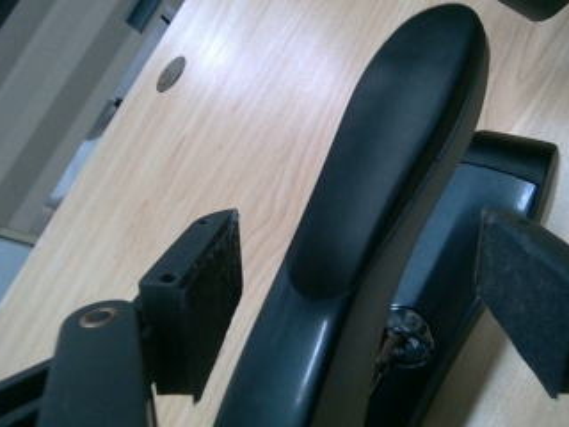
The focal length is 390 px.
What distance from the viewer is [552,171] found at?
15.7cm

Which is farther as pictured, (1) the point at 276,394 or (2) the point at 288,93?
(2) the point at 288,93

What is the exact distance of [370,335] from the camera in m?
0.109

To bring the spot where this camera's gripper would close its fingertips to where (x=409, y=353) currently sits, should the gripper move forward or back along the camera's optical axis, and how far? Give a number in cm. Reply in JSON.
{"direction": "forward", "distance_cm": 4.6}

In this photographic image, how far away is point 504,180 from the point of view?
161 millimetres

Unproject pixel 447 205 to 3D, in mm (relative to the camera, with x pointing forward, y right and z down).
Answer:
(174, 76, -4)

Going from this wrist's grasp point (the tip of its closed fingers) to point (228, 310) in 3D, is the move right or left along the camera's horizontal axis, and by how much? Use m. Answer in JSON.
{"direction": "left", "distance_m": 0.034}

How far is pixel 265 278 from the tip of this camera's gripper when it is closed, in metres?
0.143

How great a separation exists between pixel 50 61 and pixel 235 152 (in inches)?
50.02

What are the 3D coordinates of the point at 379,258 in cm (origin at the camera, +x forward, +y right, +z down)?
(10.2, 2.6, 1.2)

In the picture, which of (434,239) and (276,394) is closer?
(276,394)

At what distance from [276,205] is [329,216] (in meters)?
0.159

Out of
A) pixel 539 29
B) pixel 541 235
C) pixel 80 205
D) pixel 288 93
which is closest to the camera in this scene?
pixel 541 235

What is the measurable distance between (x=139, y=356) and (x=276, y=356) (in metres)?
0.055

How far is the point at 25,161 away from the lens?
1312 millimetres

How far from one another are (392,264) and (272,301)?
37 mm

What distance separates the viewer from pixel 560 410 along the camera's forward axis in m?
0.132

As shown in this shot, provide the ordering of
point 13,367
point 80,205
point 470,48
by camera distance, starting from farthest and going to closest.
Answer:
point 80,205, point 13,367, point 470,48

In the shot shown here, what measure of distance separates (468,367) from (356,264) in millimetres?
96

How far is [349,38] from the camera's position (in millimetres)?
284

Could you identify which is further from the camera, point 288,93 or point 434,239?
point 288,93

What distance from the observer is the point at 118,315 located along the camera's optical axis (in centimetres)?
6.9

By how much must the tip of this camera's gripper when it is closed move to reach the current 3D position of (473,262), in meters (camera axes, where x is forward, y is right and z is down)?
(0.046, 0.061, 0.014)

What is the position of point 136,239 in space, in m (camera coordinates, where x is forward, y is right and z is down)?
(0.362, -0.133, 0.023)

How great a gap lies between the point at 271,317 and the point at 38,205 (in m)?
1.502

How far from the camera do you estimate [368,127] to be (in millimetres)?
108

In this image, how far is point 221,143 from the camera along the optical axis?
1.102 ft
